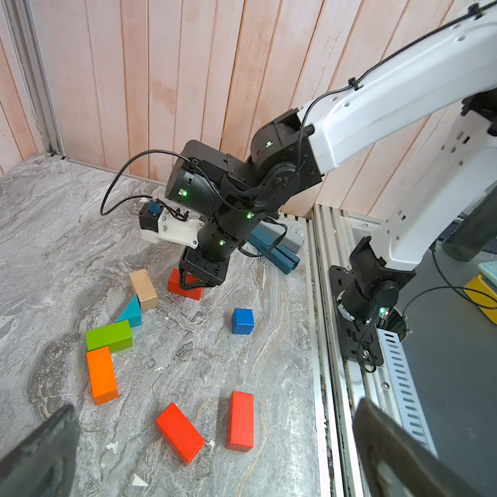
the red wooden brick at (177, 430) side-to-side offset from the fingertips: 0.05 meters to the left.
the orange brick at (100, 359) horizontal side vs hand: Left.
fingertips → the blue cube at (243, 323): 0.36 meters.
fingertip-to-green block at (113, 335) lateral offset: 0.14 meters to the left.
camera-to-red wooden brick at (177, 430) distance: 0.33 meters.
TCP to the green block at (113, 335) along tool axis: 0.24 meters.
axial distance tip to the orange brick at (100, 359): 0.21 meters.
